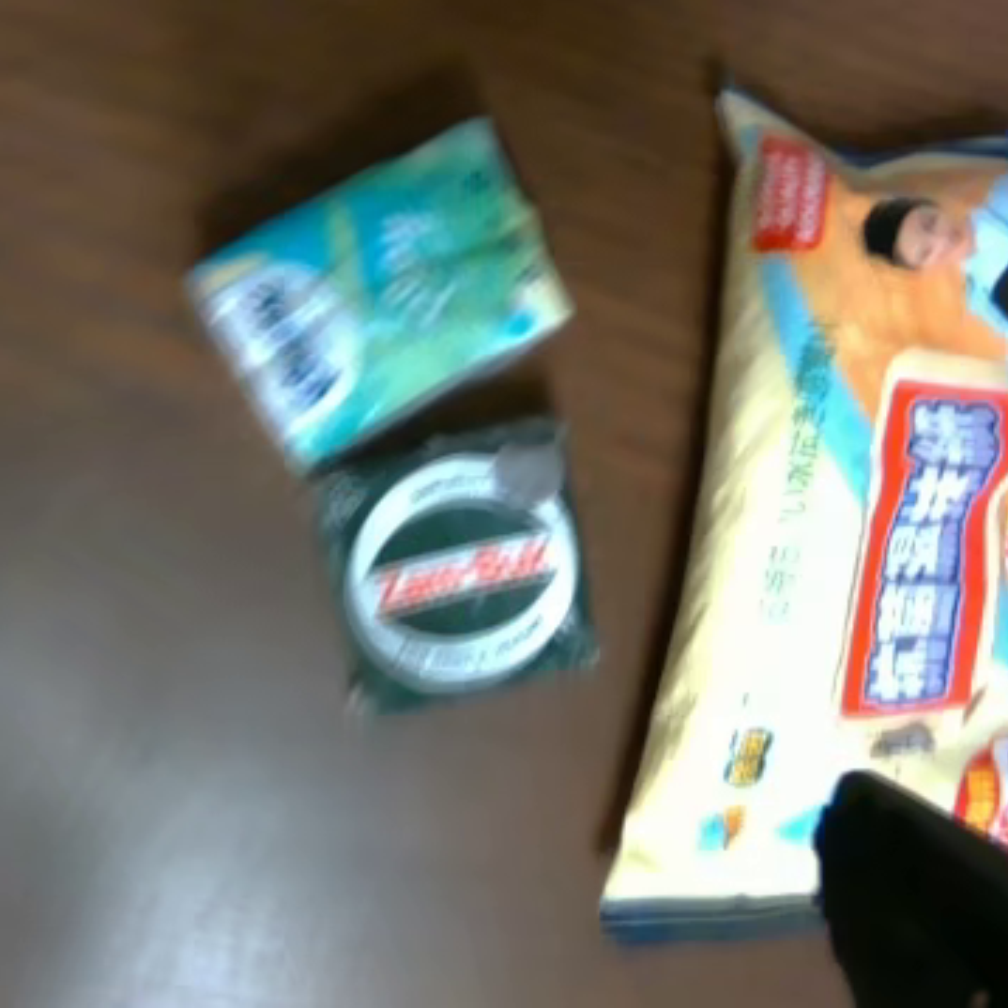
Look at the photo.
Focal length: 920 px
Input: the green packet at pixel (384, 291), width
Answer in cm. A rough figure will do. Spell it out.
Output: five centimetres
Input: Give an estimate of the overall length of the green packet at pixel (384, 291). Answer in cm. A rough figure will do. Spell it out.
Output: eight centimetres
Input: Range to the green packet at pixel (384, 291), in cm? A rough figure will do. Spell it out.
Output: twenty centimetres
